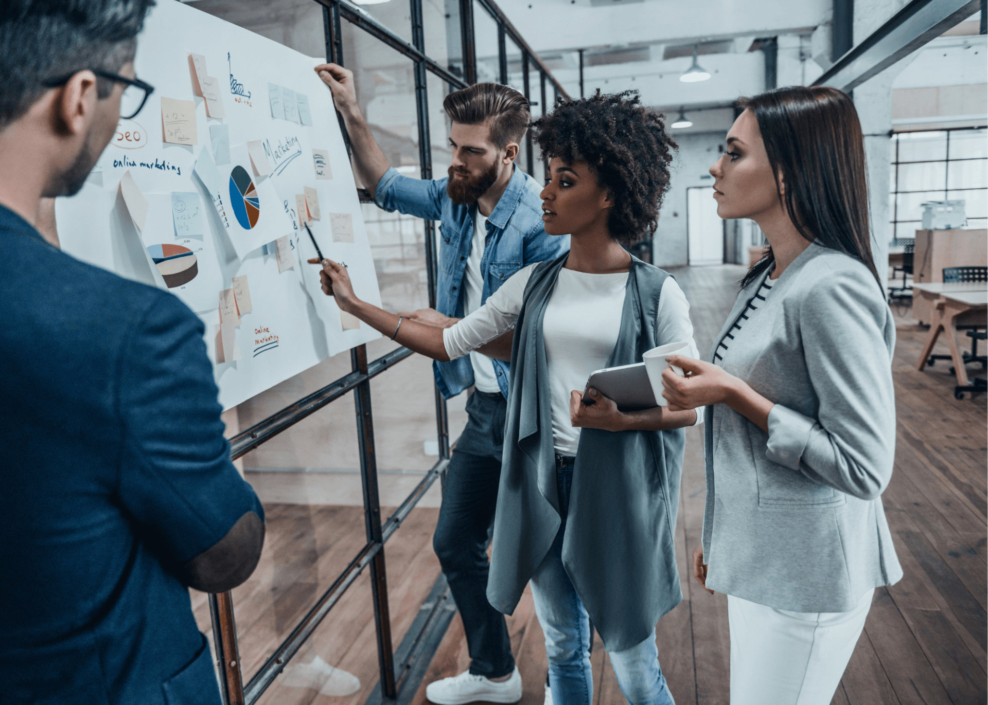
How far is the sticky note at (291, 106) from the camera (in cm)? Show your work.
Endpoints: (288, 88), (292, 121)
True span ≈ 6.8 cm
Span in the image = sqrt((292 - 288)^2 + (121 - 88)^2) = 33 px
Focal length ≈ 690 px
Distance from the camera = focal length * true span / span in the image = 690 * 6.8 / 33 = 142.2 cm
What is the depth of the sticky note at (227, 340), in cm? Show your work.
Endpoints: (222, 323), (229, 362)
True span ≈ 6.6 cm
Span in the image = sqrt((229 - 222)^2 + (362 - 323)^2) = 40 px
Distance from the camera = focal length * true span / span in the image = 690 * 6.6 / 40 = 113.8 cm
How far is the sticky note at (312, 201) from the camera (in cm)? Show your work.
Endpoints: (309, 187), (314, 219)
True span ≈ 7.0 cm
Span in the image = sqrt((314 - 309)^2 + (219 - 187)^2) = 32 px
Distance from the camera = focal length * true span / span in the image = 690 * 7.0 / 32 = 150.9 cm
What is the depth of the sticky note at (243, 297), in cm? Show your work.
Endpoints: (239, 276), (245, 314)
True span ≈ 6.8 cm
Span in the image = sqrt((245 - 239)^2 + (314 - 276)^2) = 38 px
Distance from the camera = focal length * true span / span in the image = 690 * 6.8 / 38 = 123.5 cm
